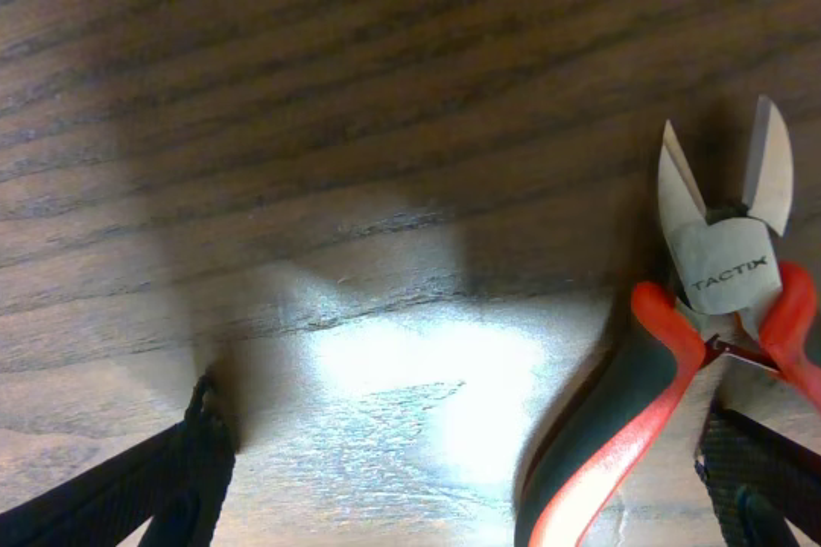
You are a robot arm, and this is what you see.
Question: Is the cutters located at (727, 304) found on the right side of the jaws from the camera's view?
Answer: Yes

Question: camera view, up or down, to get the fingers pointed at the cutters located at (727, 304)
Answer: Up

